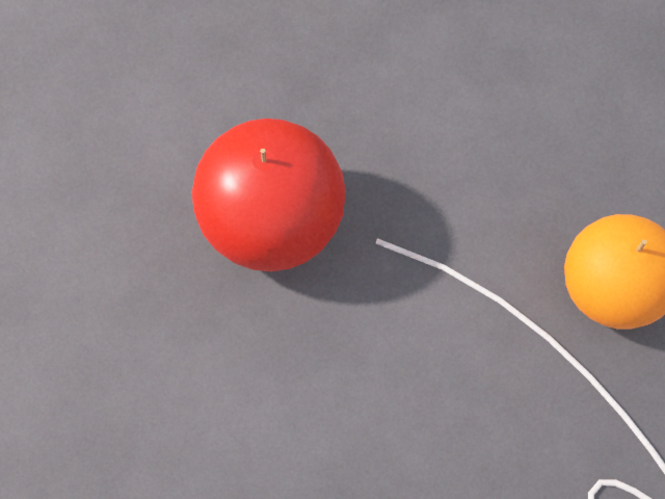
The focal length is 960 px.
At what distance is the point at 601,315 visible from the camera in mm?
509

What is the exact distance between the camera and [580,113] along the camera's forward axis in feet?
1.96

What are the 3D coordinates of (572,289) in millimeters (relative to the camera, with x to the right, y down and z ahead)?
(128, 21, 517)

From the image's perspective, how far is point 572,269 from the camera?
20.24 inches

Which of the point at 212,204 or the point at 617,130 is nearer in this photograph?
the point at 212,204

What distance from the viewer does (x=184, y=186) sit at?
1.893ft

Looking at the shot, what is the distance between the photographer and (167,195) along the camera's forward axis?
57.4 centimetres

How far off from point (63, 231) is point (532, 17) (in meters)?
0.33

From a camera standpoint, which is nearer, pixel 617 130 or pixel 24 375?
pixel 24 375

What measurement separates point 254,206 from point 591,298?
18.3cm

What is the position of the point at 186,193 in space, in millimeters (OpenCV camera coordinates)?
(-87, -33, 575)

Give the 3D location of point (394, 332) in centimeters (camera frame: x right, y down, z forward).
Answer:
(3.5, 4.6, 53.9)

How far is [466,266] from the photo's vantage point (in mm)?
555

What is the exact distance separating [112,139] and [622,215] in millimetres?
304

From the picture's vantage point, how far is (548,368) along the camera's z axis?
53.0 centimetres

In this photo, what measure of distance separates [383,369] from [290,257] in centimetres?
8.3

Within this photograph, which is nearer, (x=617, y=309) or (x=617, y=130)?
(x=617, y=309)

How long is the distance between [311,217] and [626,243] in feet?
0.54

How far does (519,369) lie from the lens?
53.0 centimetres

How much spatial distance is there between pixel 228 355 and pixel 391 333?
92 millimetres

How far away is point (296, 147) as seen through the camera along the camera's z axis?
19.76 inches
